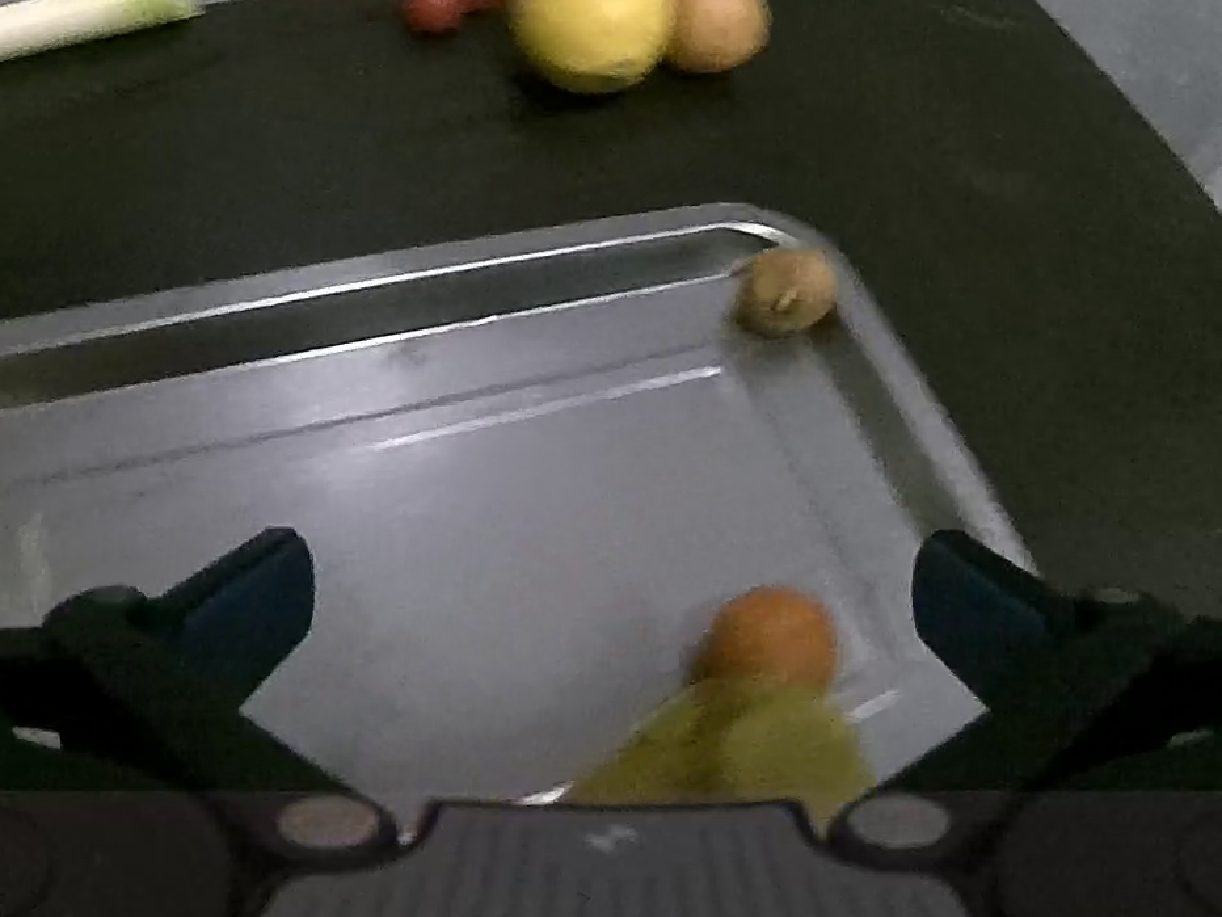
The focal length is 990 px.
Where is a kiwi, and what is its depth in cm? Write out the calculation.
Location: (787, 291)
Opposite edges: (736, 293), (837, 293)
Span in pixels = 837 − 736 = 101 px
True span ≈ 3.0 cm
Distance = focal length × true span / span in pixels = 990 × 3.0 / 101 = 29.4 cm
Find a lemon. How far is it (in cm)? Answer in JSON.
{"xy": [590, 13], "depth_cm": 31.0}
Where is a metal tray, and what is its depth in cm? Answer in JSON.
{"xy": [371, 341], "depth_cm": 25.5}
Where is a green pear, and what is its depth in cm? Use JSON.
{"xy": [738, 748], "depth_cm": 16.1}
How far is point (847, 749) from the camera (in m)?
0.16
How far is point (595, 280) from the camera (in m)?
0.28
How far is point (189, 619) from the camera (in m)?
0.10
